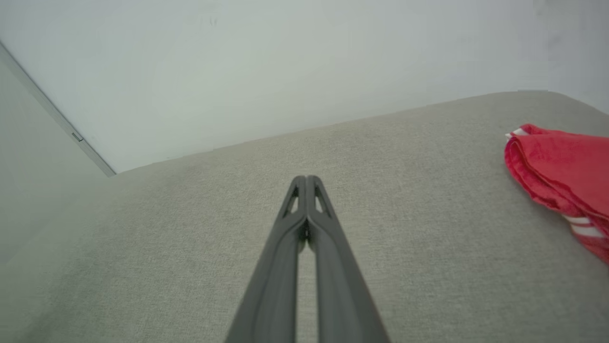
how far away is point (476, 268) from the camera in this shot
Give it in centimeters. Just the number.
19.0
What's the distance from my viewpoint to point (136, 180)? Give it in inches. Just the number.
21.5
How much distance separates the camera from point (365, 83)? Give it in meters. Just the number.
0.586
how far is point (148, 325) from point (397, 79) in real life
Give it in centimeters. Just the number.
64.4
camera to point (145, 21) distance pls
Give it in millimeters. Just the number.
565
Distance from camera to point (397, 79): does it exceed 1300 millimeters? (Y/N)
N
